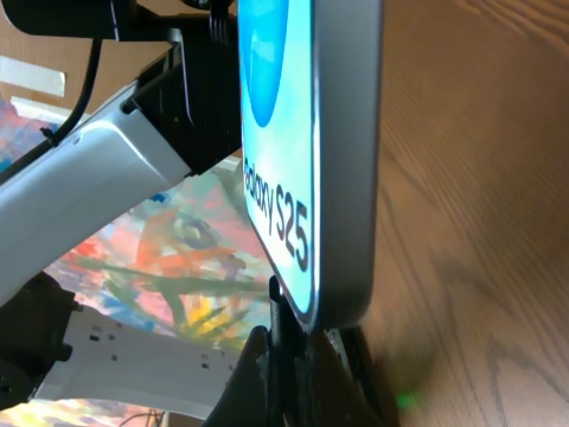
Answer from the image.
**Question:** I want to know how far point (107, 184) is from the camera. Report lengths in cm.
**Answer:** 22.4 centimeters

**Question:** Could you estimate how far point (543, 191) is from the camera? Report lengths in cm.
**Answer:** 33.5 centimeters

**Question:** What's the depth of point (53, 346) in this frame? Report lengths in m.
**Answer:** 0.288 meters

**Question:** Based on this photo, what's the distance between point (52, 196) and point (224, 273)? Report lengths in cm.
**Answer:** 94.5 centimeters

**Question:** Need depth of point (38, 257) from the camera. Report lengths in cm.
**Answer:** 24.2 centimeters

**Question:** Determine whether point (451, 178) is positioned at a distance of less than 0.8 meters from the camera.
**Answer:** yes

